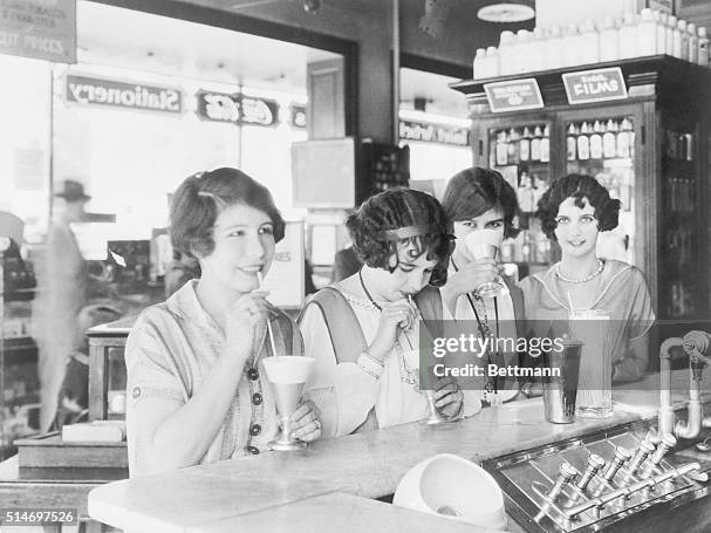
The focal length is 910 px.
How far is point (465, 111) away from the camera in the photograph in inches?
130

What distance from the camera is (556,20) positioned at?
10.5ft

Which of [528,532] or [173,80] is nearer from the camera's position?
[528,532]

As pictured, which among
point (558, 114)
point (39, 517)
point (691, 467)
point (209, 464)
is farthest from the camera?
point (558, 114)

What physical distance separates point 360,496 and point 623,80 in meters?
2.26

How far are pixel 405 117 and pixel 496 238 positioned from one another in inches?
38.4

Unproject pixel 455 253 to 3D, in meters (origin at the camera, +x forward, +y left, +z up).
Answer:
(2.56, -0.28, 0.04)

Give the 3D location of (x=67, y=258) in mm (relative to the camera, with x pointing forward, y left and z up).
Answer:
(3074, 970, 28)

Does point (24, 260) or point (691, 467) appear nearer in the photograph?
point (691, 467)

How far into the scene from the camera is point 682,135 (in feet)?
10.7

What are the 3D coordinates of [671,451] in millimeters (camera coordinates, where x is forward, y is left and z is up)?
(2397, -830, -485)

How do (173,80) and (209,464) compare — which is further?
(173,80)

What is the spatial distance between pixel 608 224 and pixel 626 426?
3.26 ft

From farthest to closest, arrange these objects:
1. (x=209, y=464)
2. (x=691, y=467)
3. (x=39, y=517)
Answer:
(x=39, y=517) > (x=691, y=467) > (x=209, y=464)

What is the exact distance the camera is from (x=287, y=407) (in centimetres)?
182

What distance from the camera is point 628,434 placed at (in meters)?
2.28

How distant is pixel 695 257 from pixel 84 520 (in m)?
2.19

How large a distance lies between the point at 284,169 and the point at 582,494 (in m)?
1.53

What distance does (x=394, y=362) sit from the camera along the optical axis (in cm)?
228

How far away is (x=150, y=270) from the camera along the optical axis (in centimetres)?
290

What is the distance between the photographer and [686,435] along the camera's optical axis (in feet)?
7.95

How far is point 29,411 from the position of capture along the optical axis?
10.1 feet

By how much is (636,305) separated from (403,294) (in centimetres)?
113
